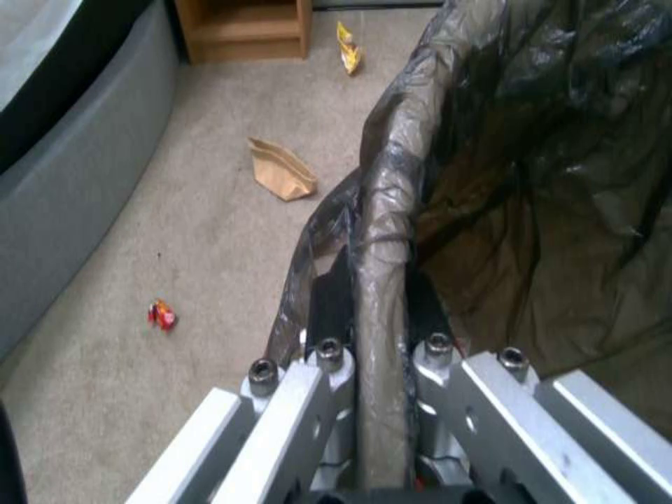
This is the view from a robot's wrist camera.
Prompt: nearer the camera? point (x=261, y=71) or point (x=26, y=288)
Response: Point (x=26, y=288).

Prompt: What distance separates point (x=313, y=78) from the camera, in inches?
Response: Approximately 42.6 inches.

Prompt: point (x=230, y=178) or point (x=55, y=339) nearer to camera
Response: Point (x=55, y=339).

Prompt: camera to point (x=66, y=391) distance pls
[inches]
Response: Approximately 23.4 inches.

